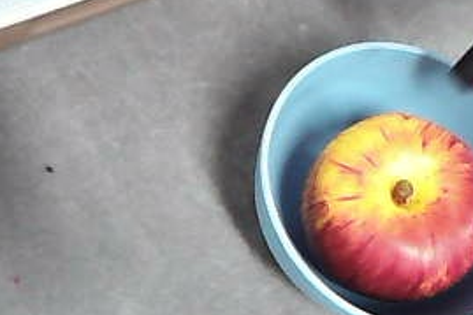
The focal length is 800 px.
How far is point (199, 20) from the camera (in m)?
0.382
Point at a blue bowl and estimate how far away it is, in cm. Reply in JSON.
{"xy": [364, 80], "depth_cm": 34.7}
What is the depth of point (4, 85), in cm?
34.9
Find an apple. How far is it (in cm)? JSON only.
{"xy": [400, 199], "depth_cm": 31.2}
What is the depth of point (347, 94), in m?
0.352
